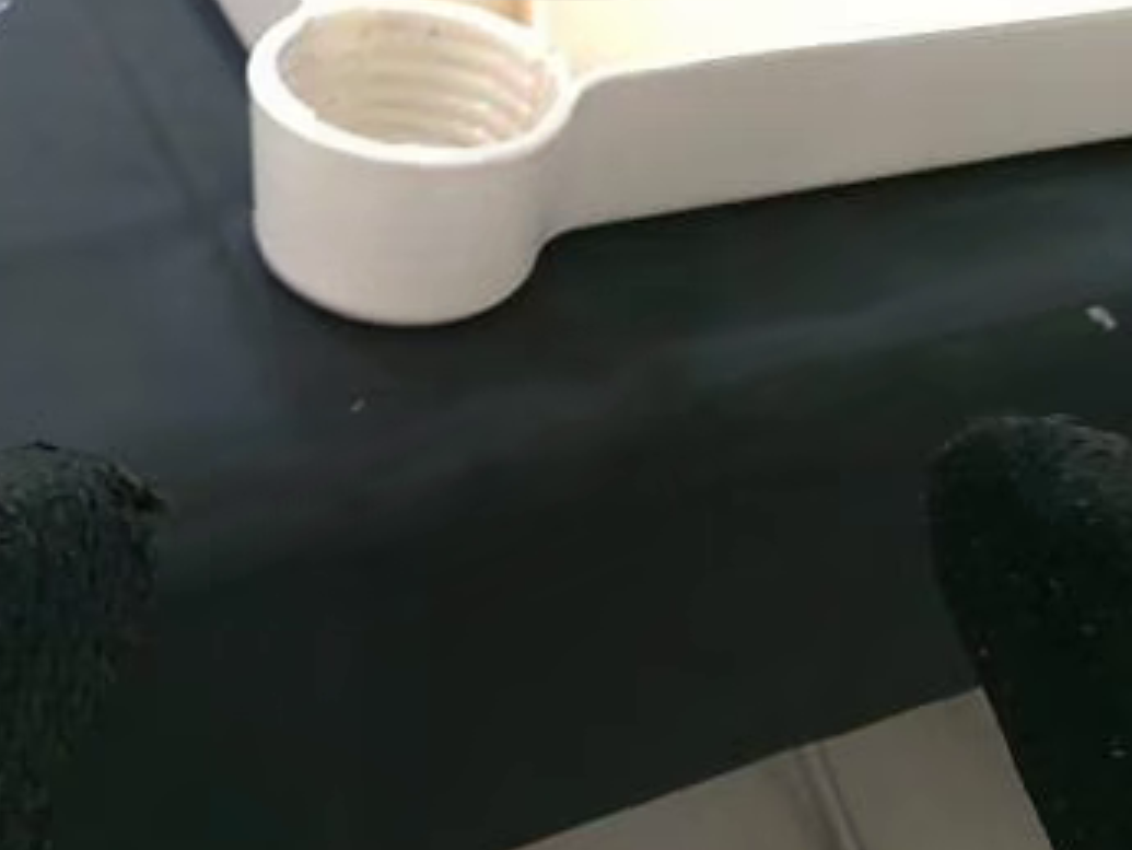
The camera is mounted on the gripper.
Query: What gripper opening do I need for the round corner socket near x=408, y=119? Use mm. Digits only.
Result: 55
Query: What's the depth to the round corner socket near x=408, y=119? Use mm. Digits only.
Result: 273
